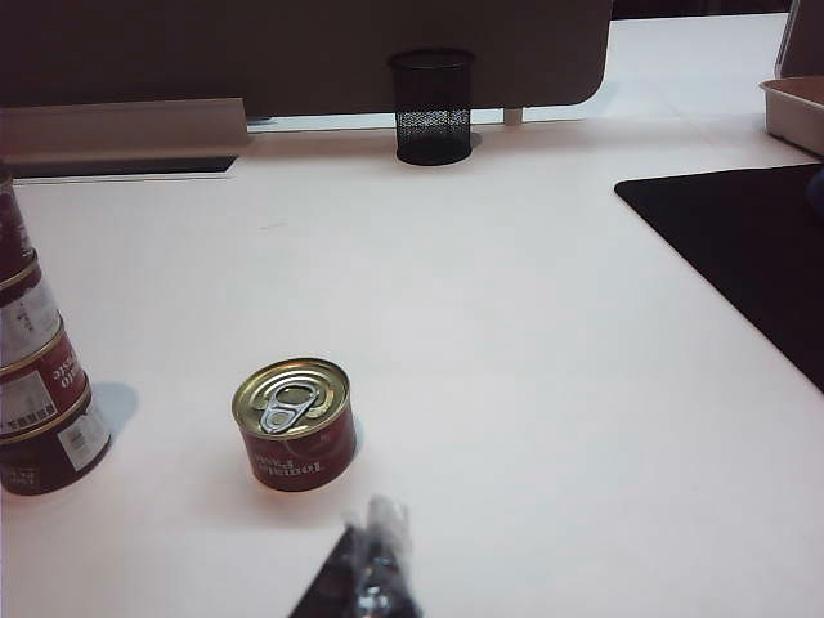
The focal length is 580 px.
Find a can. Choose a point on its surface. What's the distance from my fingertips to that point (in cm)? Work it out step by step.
Where the fingertips would meet: at (364, 535), depth ≈ 9.6 cm
Can: at (290, 406), depth ≈ 26.9 cm
Ahead = object depth − fingertip depth = 26.9 − 9.6 = 17.3 cm
Right of the fingertips ≈ -5.0 cm
Down from the fingertips ≈ 0.8 cm
Straight-line distance = √(ahead² + right² + down²) = √(17.3² + (-5.0)² + 0.8²) = 18.0 cm
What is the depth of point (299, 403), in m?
0.272
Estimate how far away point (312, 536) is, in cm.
25.3
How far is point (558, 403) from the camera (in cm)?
31.4
